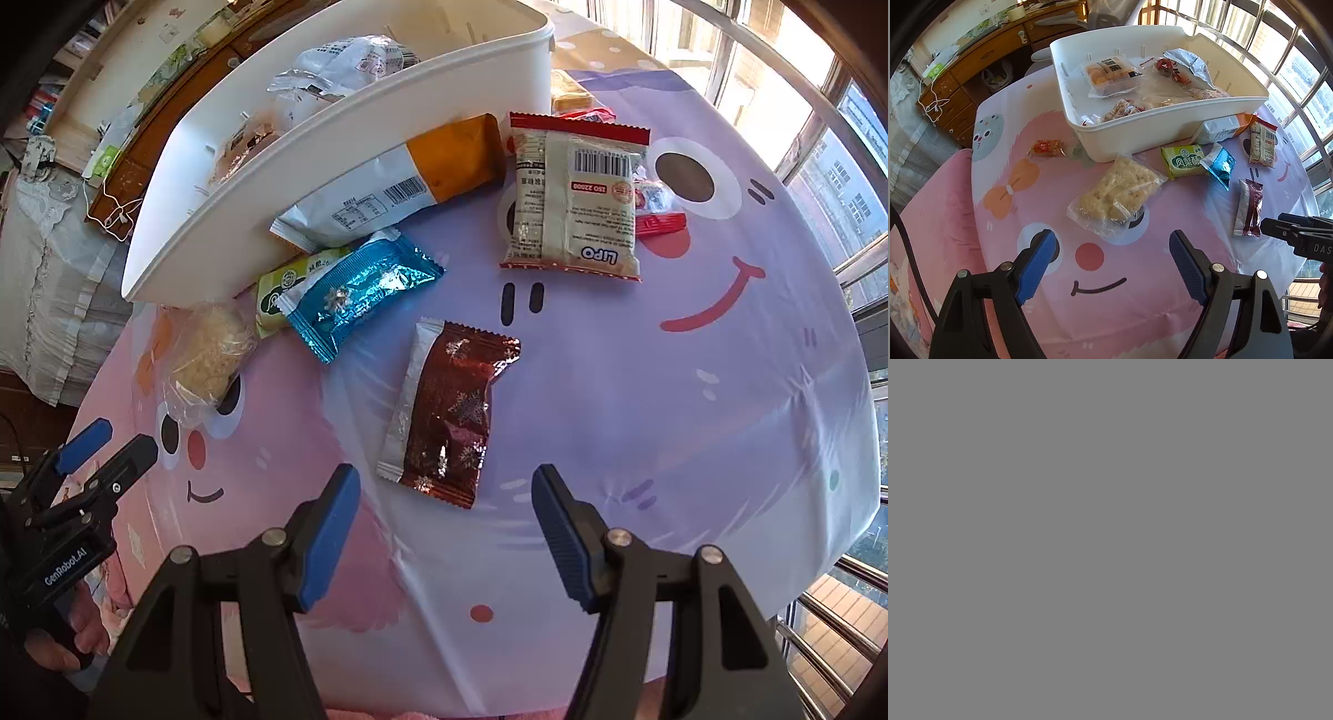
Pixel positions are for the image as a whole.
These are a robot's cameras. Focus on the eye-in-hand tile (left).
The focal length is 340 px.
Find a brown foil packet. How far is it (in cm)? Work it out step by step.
Position in the image: (450, 410)
Endpoints: (422, 493), (472, 326)
Size in pixels = √((472 - 422)² + (493 - 326)²) = 174 px
Physical size ≈ 8.1 cm
Distance = focal length × physical size / size in pixels = 340 × 8.1 / 174 = 15.8 cm
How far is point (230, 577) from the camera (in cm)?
6.1
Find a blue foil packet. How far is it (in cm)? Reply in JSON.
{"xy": [361, 293], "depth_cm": 15.8}
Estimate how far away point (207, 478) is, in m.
0.221
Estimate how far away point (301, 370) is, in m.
0.196
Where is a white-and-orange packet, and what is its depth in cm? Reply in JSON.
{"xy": [400, 188], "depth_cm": 14.8}
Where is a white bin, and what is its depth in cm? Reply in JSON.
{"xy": [311, 183], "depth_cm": 14.4}
